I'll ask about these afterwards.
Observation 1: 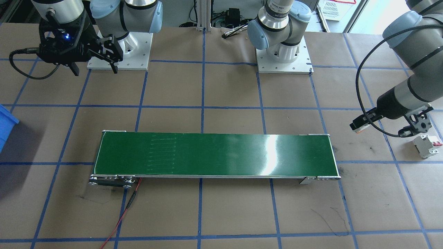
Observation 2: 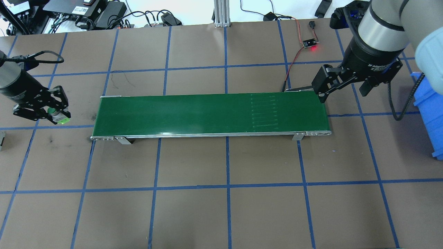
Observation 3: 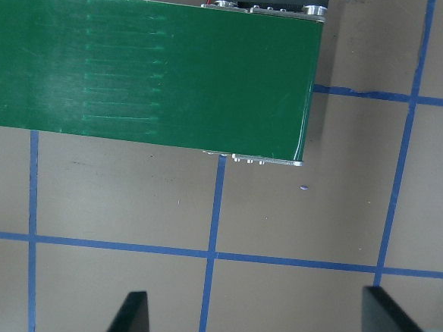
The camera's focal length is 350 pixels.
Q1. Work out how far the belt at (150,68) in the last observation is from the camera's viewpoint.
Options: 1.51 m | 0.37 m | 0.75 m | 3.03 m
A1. 0.37 m

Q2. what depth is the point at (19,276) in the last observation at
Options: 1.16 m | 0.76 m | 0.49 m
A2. 0.49 m

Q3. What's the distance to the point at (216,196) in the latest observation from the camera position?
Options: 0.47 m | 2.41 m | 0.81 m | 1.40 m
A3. 0.47 m

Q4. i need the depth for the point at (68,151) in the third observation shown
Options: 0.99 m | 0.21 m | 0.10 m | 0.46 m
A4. 0.46 m

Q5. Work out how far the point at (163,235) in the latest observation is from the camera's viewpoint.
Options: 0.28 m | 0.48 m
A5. 0.48 m

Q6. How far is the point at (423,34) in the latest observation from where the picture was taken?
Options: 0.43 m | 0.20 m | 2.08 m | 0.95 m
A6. 0.43 m

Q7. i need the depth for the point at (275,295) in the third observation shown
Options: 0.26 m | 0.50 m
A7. 0.50 m

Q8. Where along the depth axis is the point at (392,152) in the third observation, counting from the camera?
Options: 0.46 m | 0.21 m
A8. 0.46 m

